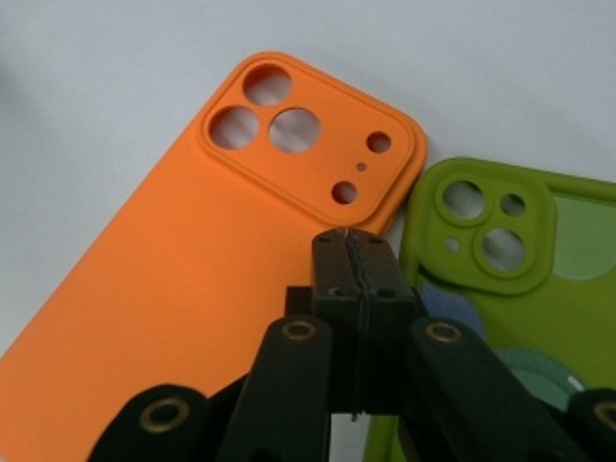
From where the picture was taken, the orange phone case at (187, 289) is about 13cm away.
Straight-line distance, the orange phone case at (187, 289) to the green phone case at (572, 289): 11cm.
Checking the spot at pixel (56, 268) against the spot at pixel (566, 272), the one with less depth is the spot at pixel (566, 272).
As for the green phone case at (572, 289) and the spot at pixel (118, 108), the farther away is the spot at pixel (118, 108).
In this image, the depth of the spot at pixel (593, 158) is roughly 14cm.
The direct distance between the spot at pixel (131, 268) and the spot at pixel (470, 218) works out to 11cm.
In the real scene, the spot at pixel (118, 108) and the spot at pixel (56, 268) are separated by 6cm, point to point.
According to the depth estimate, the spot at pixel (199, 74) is 16cm from the camera.
